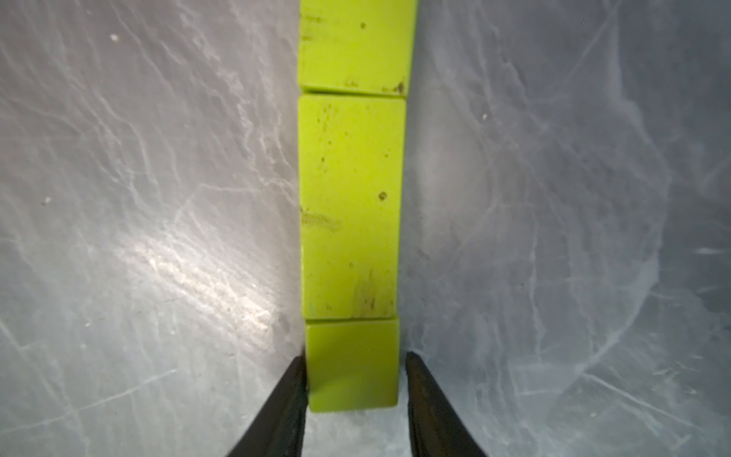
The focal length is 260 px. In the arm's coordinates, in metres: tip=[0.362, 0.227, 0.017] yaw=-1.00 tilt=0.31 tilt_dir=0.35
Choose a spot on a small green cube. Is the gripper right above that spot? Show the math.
Small green cube: pixel (351, 368)
Going straight down, the gripper lands at: (359, 369)
Error right in the picture: about -0.003 m
Error up in the picture: about 0.009 m
Picture right, in the arm's axes = (cos(yaw), sin(yaw)) = (cos(-1.00), sin(-1.00)) = (0.540, -0.841)
Picture up, in the arm's axes = (-sin(yaw), cos(yaw)) = (0.841, 0.540)
Move = error right * picture right + error up * picture up = -0.003 * (0.540, -0.841) + 0.009 * (0.841, 0.540) = (0.006, 0.007) m
New position = tip + move = (0.362, 0.227) + (0.006, 0.007) = (0.368, 0.234) m
Distance to move = sqrt(0.006^2 + 0.007^2) = 0.009 m
Lined up (within 0.02 m)? 0.009 < 0.02, so yes
